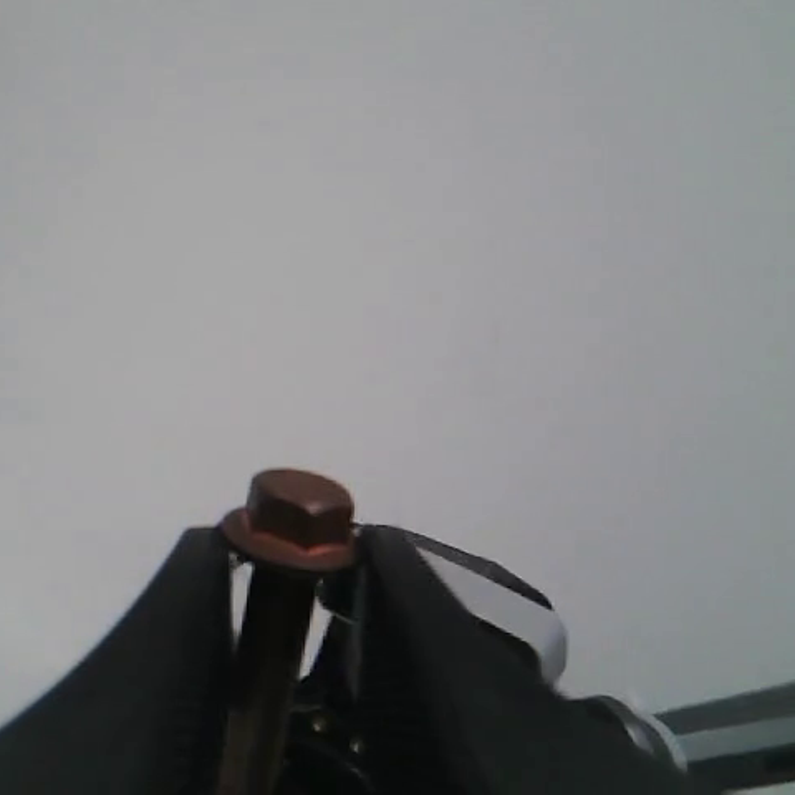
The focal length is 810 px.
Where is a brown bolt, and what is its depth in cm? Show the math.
Location: (295, 520)
Edge pixels: (246, 508), (354, 533)
Size in the image = sqrt((354 - 246)**2 + (533 - 508)**2) = 111 px
Actual size ~ 1.5 cm
Distance from the camera = focal length * actual size / size in the image = 810 * 1.5 / 111 = 10.9 cm
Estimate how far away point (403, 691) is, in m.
0.082
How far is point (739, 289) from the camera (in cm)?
64.6
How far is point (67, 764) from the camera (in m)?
0.063
